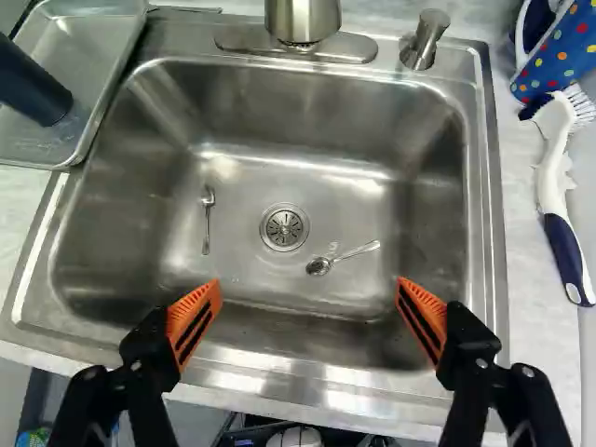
Give the depth of the faucet seen at <303, 20> relative to the camera. I need it in inches. Number only.
5.4
Tell me whether point <522, 195> is closer to the camera than the tray seen at <101, 55>. Reply YES or NO.
YES.
How far does the steel sink seen at <270, 178> lie from the point of view of this shot in inches? Number only.
20.7
